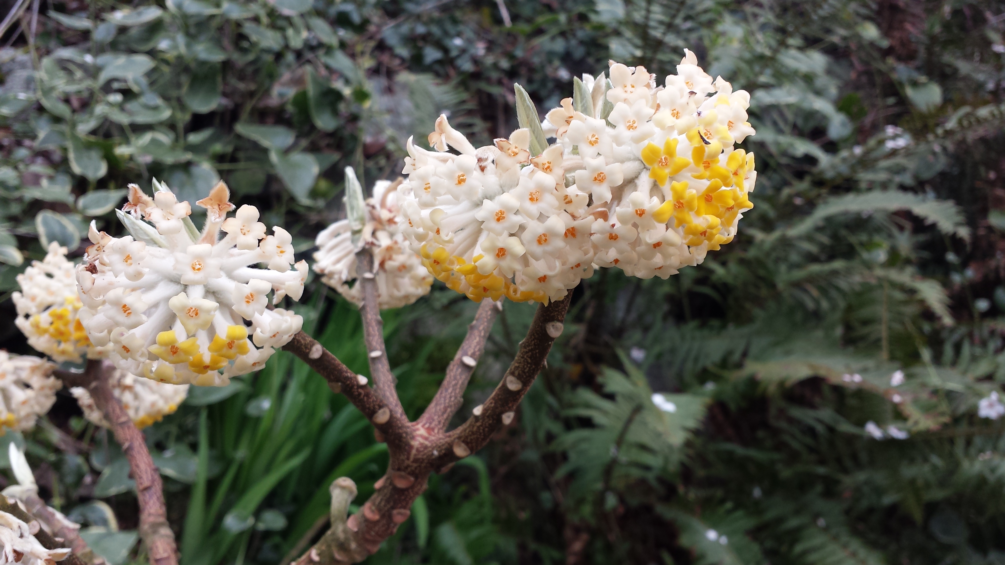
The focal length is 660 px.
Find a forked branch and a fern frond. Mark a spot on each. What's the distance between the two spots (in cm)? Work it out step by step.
Forked branch: at (426, 429), depth ~ 14.7 cm
Fern frond: at (888, 204), depth ~ 37.7 cm
Difference in the image plane ~ 25.2 cm
Depth difference = 37.7 - 14.7 = 23.0 cm
Distance = sqrt(difference in the image plane**2 + depth difference**2) = sqrt(25.2**2 + 23.0**2) = 34.1 cm
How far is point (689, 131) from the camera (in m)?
0.11
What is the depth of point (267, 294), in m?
0.12
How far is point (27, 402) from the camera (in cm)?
17.7
